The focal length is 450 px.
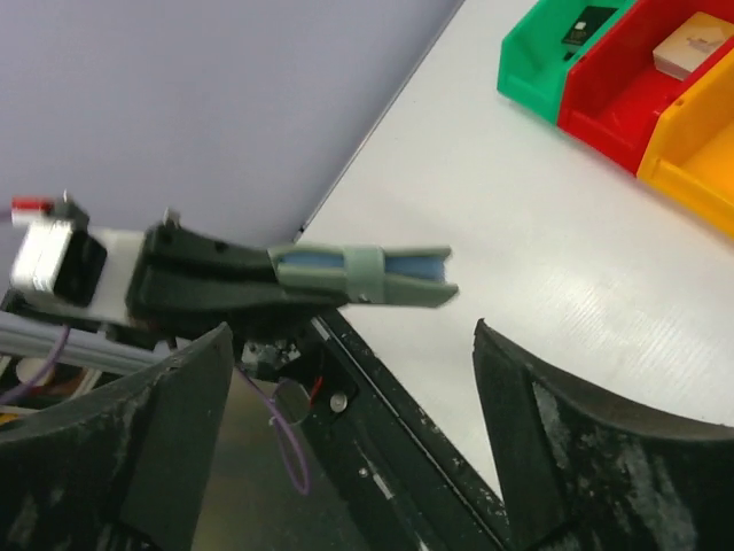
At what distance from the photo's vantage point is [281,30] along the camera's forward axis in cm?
69.6

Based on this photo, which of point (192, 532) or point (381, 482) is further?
point (381, 482)

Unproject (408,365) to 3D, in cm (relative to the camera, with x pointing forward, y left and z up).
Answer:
(57.7, -5.0, -11.2)

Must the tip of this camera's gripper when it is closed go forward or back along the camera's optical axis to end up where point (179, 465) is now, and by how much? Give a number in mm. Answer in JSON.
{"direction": "back", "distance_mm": 39}

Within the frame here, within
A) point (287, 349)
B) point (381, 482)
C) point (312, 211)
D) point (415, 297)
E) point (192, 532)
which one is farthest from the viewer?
point (312, 211)

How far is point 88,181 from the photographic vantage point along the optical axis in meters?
0.67

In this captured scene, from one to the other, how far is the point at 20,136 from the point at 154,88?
0.607 feet

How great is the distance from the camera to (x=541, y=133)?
569mm

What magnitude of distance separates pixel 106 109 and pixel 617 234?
68.3 cm

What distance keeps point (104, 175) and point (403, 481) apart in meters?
0.61

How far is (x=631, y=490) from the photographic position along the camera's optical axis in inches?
2.46

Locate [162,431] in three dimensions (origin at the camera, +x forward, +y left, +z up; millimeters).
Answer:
(101, 47, -35)

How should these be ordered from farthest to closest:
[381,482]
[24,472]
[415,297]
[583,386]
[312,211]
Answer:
[312,211] > [381,482] > [415,297] > [583,386] > [24,472]

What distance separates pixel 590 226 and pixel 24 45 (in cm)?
71.5

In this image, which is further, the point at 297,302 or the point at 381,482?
the point at 381,482

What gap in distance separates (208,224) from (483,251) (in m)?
0.49

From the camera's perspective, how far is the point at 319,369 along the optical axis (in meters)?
0.67

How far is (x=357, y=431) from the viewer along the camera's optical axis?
59.2 cm

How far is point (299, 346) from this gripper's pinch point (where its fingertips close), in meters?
0.51

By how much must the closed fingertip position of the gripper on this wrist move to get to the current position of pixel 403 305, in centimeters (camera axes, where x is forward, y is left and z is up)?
(11.9, -2.6, 0.3)

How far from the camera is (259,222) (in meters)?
0.84

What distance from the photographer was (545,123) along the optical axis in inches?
22.53

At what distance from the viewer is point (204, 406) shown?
0.414 ft

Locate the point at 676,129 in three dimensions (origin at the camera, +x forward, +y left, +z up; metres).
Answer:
(0.398, -0.274, 0.133)

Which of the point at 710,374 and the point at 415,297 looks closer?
the point at 415,297

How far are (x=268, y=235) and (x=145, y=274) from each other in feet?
1.97

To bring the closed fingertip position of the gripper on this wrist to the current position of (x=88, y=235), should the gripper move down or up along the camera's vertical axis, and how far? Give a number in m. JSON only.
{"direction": "up", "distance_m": 0.044}
